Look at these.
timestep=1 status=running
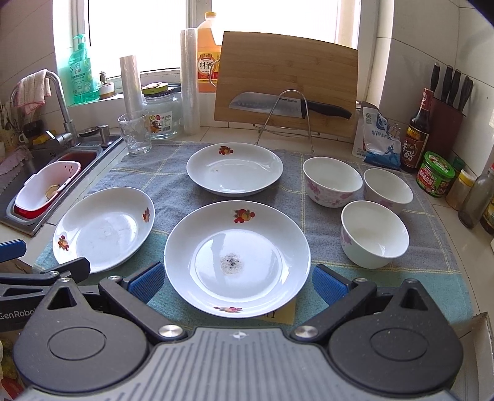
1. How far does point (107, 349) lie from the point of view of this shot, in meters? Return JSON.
{"value_m": 0.04}
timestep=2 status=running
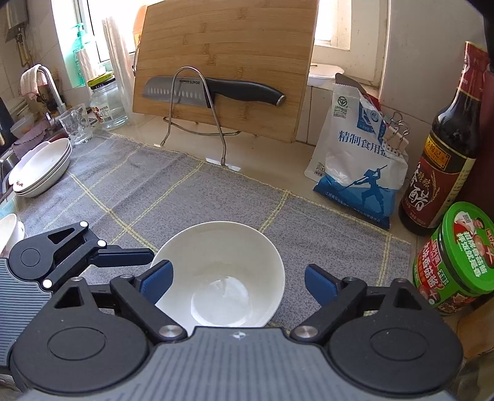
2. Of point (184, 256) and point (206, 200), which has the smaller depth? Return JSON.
{"value": "point (184, 256)"}
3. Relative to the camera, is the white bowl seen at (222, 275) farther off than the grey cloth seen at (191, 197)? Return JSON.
{"value": false}
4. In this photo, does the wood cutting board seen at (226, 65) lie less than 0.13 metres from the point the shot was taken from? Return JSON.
{"value": false}
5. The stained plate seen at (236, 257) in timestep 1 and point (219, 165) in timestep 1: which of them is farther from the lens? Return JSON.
{"value": "point (219, 165) in timestep 1"}
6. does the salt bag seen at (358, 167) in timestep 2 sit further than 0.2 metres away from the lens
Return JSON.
{"value": true}
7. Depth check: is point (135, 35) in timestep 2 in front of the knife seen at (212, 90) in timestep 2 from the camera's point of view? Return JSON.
{"value": false}
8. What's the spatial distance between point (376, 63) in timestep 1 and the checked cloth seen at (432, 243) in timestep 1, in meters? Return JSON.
{"value_m": 0.54}
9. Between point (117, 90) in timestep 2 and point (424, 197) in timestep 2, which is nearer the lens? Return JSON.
{"value": "point (424, 197) in timestep 2"}
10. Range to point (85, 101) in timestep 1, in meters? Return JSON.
{"value_m": 0.64}
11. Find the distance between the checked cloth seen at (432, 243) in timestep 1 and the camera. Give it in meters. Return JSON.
{"value_m": 0.32}
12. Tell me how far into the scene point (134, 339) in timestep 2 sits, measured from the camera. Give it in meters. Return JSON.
{"value_m": 0.05}
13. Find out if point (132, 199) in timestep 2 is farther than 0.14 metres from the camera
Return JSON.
{"value": true}
